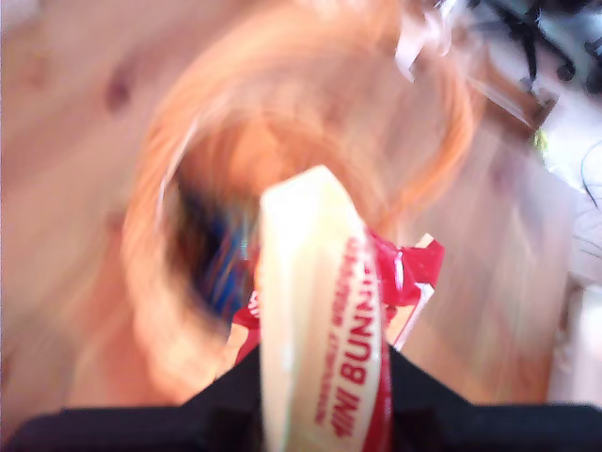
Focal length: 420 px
The distance from the camera to point 98,234 is 36.4 cm.
The actual distance between point 215,428 and point 497,199 is close to 53.7 cm.
Out of point 497,199 and point 215,428, the one further from the camera is point 497,199.
